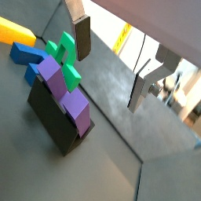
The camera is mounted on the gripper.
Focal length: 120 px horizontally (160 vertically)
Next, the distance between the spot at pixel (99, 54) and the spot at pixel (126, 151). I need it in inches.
Around 12.5 inches.

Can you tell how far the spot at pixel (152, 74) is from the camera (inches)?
Roughly 3.7 inches from the viewpoint.

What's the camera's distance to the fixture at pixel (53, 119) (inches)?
About 8.9 inches from the camera.

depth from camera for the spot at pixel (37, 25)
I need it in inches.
Approximately 20.0 inches.

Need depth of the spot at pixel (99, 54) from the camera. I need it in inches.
20.7 inches or so.

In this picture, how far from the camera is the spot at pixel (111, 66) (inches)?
The depth is 20.2 inches.

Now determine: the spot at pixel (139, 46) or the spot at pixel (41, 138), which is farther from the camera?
I'd go with the spot at pixel (139, 46).

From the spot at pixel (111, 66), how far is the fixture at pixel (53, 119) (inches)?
Roughly 13.6 inches in a straight line.

